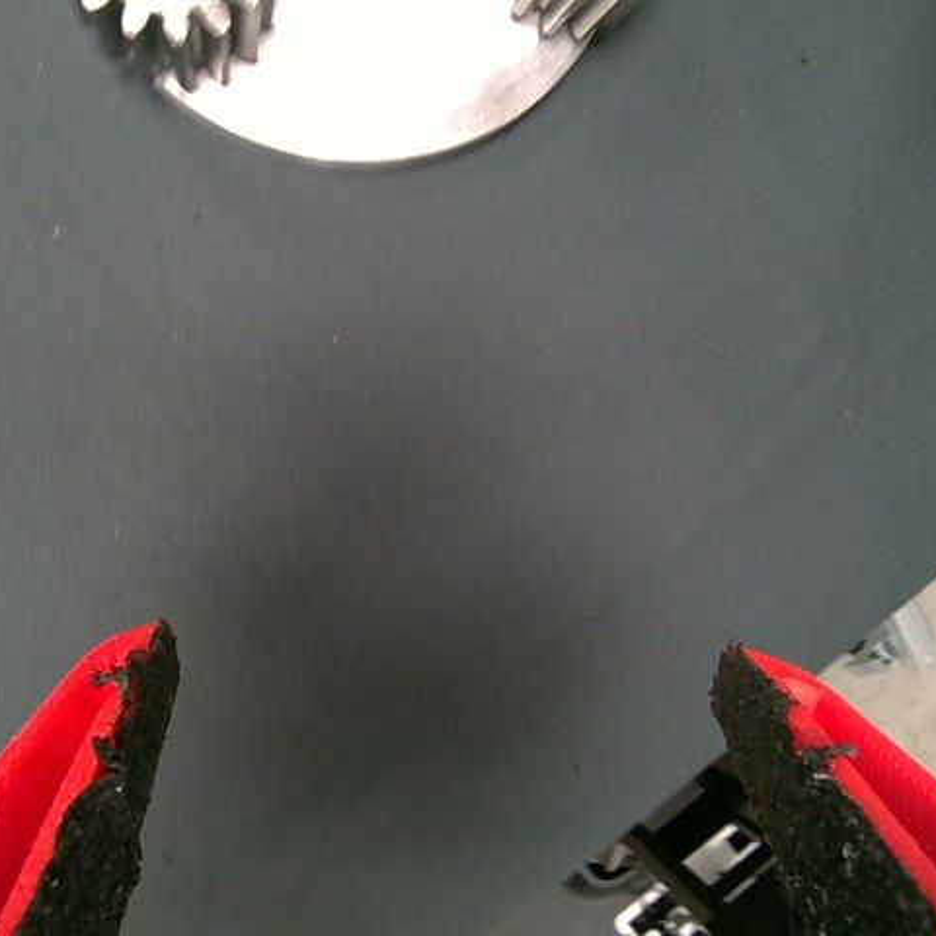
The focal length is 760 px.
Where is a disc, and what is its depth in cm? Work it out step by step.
Position in the image: (365, 88)
Opposite edges: (156, 82), (558, 82)
Size in pixels = 558 - 156 = 402 px
Actual size ~ 9.4 cm
Distance = focal length * actual size / size in pixels = 760 * 9.4 / 402 = 17.8 cm
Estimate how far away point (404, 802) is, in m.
0.201
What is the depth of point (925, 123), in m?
0.212
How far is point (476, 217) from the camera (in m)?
0.189
